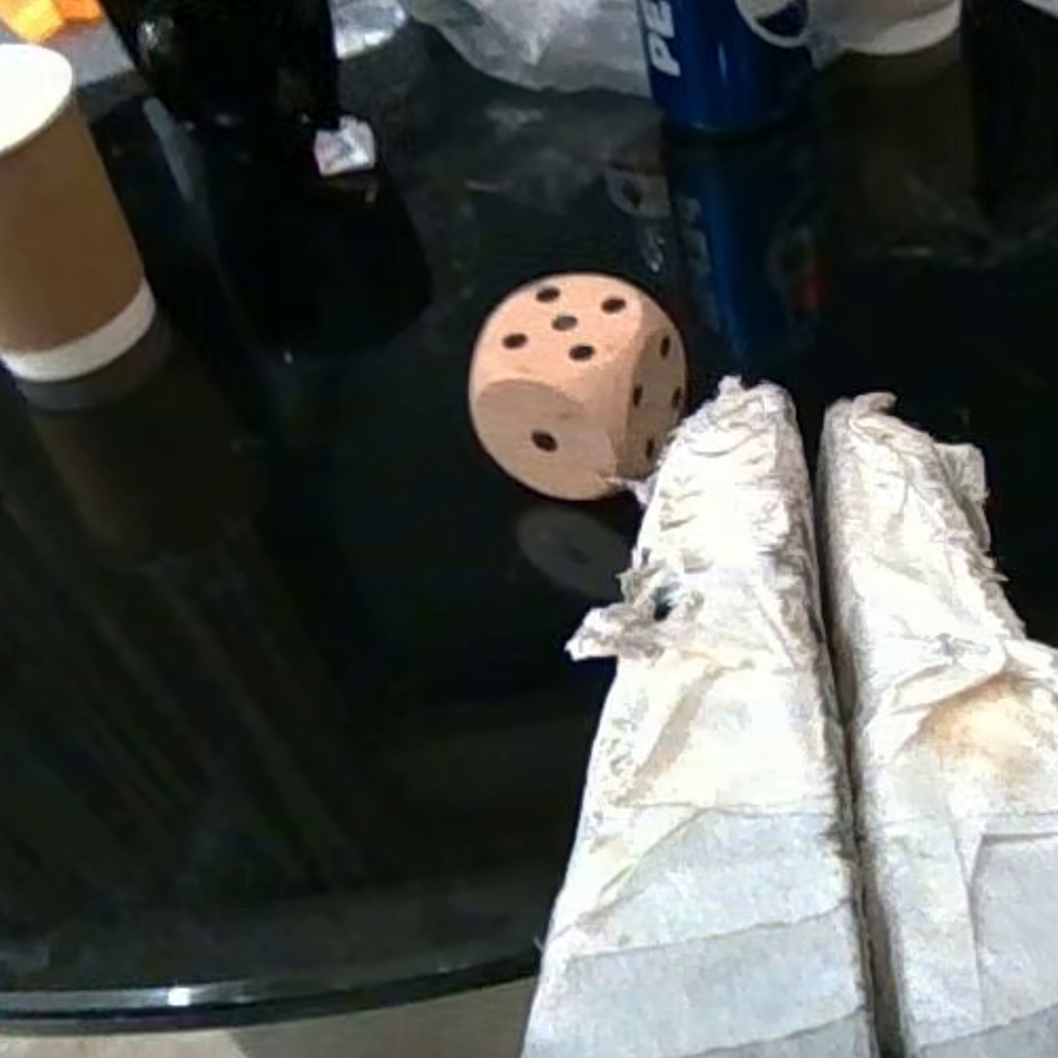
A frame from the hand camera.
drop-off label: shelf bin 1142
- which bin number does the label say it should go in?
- bin 1142
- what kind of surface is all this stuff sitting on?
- it's all on a glossy black tabletop with a curved edge.
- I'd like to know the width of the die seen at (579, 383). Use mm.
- 66mm.
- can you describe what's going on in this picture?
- a gripper with two jaws wrapped in worn, whitish tape is reaching over a dark, shiny table toward a big rounded wooden die. a paper cup stands off to the left, and a blue can and some clear plastic are near the back. there's also a small crumpled whitish scrap lying on the table.
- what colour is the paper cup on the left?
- brown with a white band at the bottom
